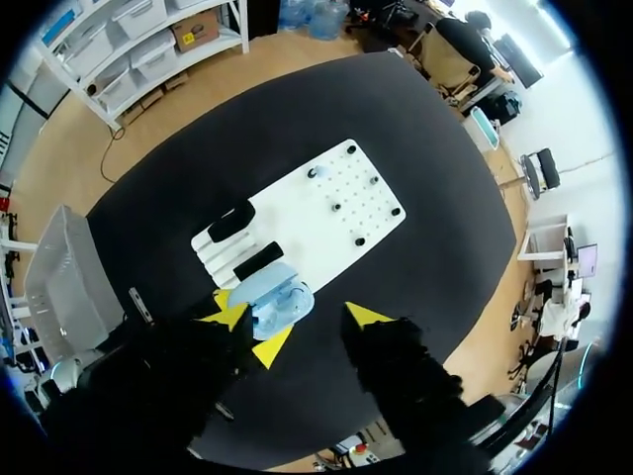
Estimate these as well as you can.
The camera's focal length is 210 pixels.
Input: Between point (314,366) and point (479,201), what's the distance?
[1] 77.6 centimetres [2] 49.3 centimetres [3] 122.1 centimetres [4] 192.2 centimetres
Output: [2] 49.3 centimetres
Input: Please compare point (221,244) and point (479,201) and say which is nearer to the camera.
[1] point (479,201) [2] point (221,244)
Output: [2] point (221,244)
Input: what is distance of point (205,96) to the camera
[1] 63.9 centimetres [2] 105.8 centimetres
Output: [2] 105.8 centimetres
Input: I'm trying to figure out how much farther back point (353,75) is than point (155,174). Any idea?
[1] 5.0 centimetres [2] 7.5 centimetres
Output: [2] 7.5 centimetres
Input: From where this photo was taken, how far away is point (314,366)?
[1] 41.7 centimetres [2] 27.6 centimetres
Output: [2] 27.6 centimetres
